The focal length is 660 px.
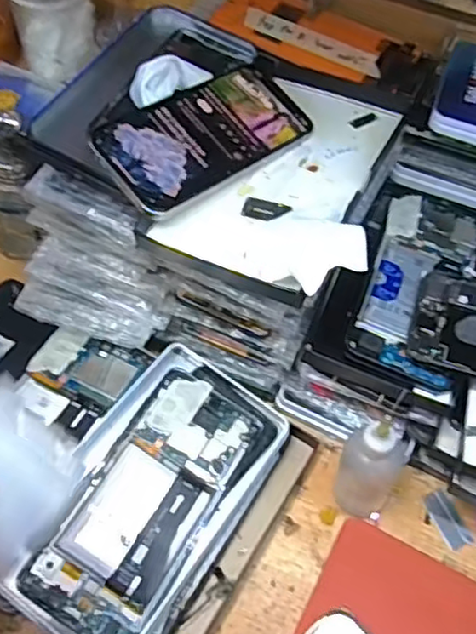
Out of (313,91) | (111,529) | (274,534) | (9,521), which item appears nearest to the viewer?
(9,521)

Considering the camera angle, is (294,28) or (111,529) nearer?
(111,529)

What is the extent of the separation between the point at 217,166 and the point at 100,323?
132 millimetres

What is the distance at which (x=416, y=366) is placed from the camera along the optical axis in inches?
16.84

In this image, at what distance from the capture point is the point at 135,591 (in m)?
0.374

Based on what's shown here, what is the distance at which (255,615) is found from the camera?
403 mm

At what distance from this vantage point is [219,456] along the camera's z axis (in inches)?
16.62

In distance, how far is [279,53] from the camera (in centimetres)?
48.9

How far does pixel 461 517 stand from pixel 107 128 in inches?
13.30

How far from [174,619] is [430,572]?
6.32 inches

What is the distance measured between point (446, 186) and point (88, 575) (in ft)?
1.205

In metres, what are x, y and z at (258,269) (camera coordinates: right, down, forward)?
(0.012, -0.028, 0.379)

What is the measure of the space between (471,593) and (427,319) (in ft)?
0.564

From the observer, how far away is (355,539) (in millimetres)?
428

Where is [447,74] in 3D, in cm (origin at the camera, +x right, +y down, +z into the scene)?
(15.1, -17.5, 46.3)

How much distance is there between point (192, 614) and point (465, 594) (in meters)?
0.167

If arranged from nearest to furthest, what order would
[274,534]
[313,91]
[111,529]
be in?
[111,529], [274,534], [313,91]

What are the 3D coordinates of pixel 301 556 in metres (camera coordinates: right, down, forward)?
(0.040, 0.151, 0.423)

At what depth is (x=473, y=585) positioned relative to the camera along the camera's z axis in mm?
414

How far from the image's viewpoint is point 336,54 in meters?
0.489

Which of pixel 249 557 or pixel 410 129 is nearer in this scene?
pixel 249 557

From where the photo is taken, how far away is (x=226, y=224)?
404 millimetres

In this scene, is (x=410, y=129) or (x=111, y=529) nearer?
(x=111, y=529)
